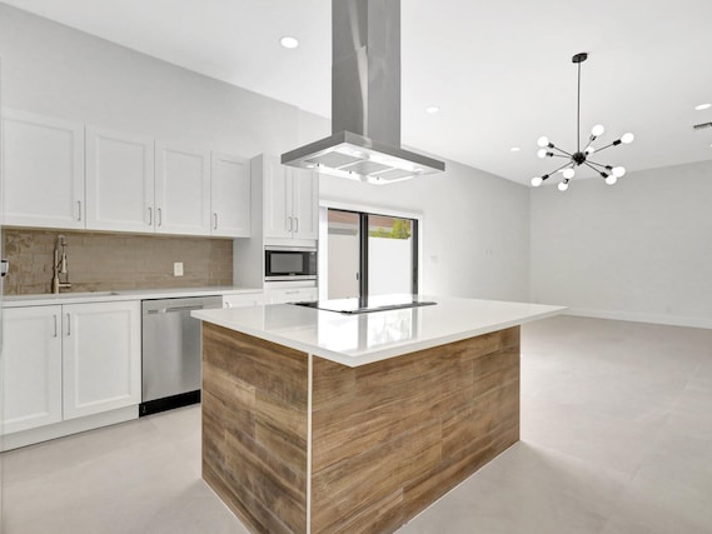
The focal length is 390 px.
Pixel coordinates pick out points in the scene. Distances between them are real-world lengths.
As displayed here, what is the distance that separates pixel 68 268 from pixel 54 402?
3.34 ft

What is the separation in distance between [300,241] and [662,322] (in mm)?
7326

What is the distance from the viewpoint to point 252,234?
3.70 metres

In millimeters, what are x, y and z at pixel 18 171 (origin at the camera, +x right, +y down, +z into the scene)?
(-2189, -616, 2525)

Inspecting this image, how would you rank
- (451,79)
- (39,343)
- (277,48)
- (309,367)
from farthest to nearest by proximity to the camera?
(451,79)
(277,48)
(39,343)
(309,367)

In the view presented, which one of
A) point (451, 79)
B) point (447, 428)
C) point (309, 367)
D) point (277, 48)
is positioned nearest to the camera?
point (309, 367)

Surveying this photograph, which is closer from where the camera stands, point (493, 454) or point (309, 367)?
point (309, 367)

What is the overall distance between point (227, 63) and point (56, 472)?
3.23 meters

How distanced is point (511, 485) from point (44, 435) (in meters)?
2.88

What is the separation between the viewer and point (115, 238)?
3.24m

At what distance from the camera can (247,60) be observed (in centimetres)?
339

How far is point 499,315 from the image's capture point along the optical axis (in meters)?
2.00

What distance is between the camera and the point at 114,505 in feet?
6.14

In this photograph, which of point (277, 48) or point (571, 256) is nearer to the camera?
point (277, 48)

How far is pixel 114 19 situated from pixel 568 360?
214 inches

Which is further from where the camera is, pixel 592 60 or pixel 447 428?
pixel 592 60

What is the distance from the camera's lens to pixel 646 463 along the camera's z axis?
2305 millimetres

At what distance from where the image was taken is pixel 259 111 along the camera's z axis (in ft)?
13.3

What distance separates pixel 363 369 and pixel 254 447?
0.61 m

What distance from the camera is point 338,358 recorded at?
118 cm

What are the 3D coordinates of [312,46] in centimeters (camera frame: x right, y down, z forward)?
(-36, -179, 318)

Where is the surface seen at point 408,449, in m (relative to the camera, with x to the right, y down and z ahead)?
(0.24, 0.83, 1.79)

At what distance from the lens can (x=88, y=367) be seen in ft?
8.65
